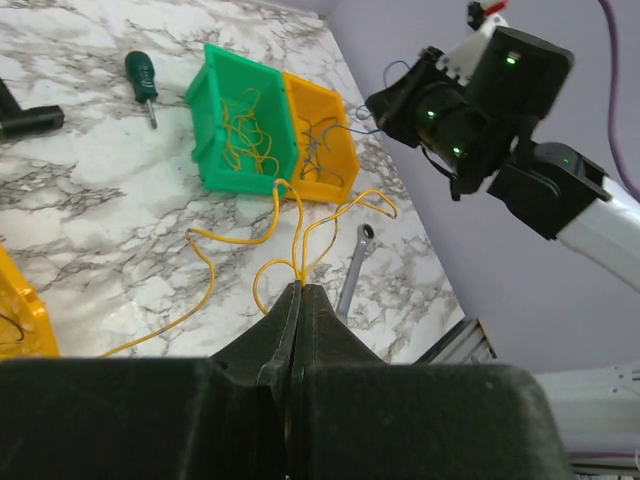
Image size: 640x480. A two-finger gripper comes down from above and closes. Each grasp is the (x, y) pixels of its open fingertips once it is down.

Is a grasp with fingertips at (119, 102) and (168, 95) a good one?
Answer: No

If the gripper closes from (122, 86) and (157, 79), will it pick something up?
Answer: Yes

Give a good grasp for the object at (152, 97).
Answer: [[126, 94], [160, 93]]

